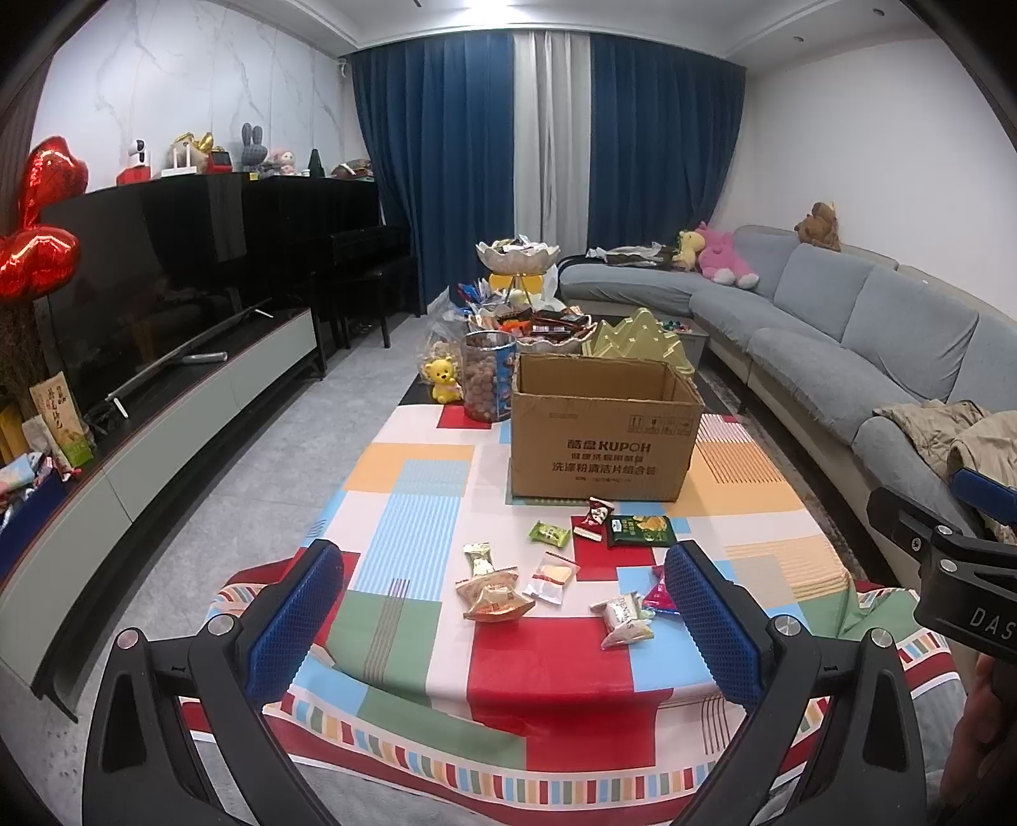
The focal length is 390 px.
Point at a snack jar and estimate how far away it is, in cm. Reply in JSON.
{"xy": [489, 351], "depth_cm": 63.3}
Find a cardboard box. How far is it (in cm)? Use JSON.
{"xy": [609, 428], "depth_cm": 45.3}
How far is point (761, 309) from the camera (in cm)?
160.8
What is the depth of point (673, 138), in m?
2.133
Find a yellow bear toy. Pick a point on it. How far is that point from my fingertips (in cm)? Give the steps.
Where the fingertips would meet: at (503, 533), depth ≈ 13.1 cm
Yellow bear toy: at (439, 371), depth ≈ 74.1 cm
Forward = object depth − fingertip depth = 74.1 − 13.1 = 61.0 cm
Right of the fingertips ≈ -12.4 cm
Down from the fingertips ≈ -15.2 cm
Total distance = √(forward² + right² + down²) = √(61.0² + (-12.4)² + (-15.2)²) = 64.1 cm
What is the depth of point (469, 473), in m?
0.575
